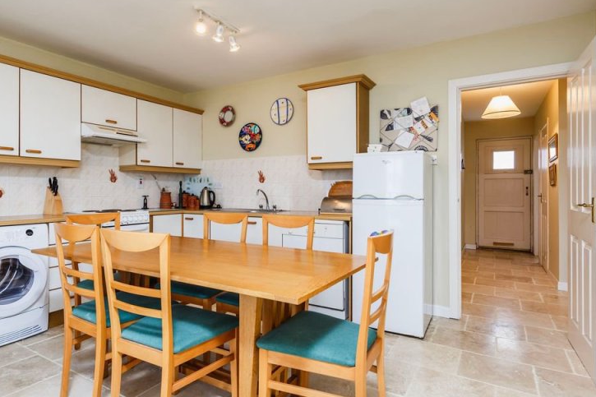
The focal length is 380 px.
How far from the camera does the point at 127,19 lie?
2840 millimetres

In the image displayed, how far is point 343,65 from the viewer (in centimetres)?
392

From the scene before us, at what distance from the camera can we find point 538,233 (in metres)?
6.64

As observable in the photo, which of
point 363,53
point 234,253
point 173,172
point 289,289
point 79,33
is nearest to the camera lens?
point 289,289

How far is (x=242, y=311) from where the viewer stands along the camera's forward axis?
1568 mm

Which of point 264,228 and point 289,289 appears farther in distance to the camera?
point 264,228

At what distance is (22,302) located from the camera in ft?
8.82

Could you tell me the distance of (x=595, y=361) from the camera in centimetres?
226

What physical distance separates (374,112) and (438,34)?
2.75 feet

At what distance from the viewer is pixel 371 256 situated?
4.75 ft

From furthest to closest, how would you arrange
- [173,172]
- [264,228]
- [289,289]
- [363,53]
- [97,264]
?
[173,172] → [363,53] → [264,228] → [97,264] → [289,289]

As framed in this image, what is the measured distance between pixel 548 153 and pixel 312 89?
12.2 ft

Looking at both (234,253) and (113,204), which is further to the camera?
(113,204)

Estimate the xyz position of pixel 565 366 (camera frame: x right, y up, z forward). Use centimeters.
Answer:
(168, -106, 249)

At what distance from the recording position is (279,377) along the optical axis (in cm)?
196

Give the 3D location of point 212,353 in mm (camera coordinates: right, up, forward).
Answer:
(-577, -1035, 2493)

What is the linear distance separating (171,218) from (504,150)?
20.4 ft

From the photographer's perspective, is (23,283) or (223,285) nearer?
(223,285)

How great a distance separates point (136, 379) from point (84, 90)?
104 inches

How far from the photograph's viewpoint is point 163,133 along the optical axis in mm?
4246

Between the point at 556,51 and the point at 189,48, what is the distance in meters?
3.03

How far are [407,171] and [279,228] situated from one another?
48.9 inches

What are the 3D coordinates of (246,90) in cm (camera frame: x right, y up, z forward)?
(-63, 130, 451)
